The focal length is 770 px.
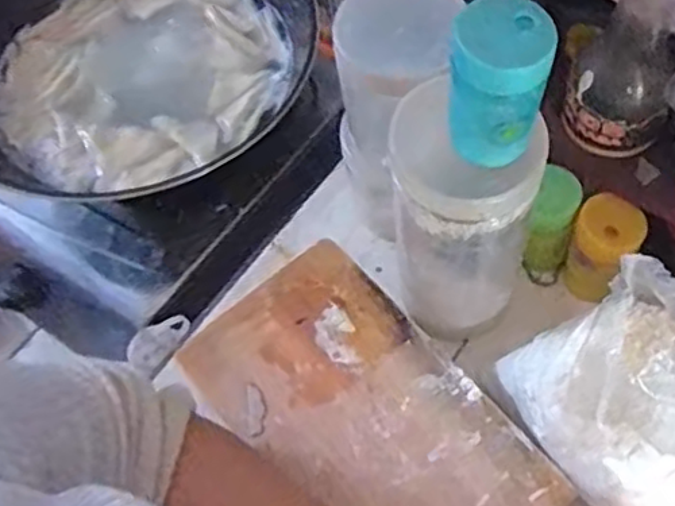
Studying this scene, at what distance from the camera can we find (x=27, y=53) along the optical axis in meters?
0.784

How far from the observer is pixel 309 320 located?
54.7cm

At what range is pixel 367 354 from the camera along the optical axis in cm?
53.3

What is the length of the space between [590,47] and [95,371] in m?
0.375

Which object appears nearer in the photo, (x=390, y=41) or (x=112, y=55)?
(x=390, y=41)

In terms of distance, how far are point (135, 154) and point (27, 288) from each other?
0.174 meters

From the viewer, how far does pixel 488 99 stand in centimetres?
35.1

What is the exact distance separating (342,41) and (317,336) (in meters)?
0.200

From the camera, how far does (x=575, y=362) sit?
454 millimetres

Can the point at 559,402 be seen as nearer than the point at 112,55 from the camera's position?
Yes

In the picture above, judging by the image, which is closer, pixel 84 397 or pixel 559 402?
pixel 84 397

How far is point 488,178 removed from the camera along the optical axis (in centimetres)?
40.7

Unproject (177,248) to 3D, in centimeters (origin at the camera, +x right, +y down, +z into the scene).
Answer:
(-14.3, -0.7, 74.9)

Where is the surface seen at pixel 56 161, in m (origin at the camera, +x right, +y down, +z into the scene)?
(-0.242, -0.084, 0.722)

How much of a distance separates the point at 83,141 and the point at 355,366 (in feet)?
1.191

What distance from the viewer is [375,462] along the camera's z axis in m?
0.504

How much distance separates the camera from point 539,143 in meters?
0.403

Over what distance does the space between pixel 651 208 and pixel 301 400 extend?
0.279 metres

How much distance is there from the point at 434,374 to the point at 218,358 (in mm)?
145

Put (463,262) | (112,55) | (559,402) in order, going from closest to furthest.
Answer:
(559,402) < (463,262) < (112,55)

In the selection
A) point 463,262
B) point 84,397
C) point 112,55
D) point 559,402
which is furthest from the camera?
point 112,55

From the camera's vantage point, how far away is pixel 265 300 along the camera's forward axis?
556 millimetres

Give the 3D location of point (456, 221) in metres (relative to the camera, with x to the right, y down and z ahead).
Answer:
(0.067, -0.017, 0.423)
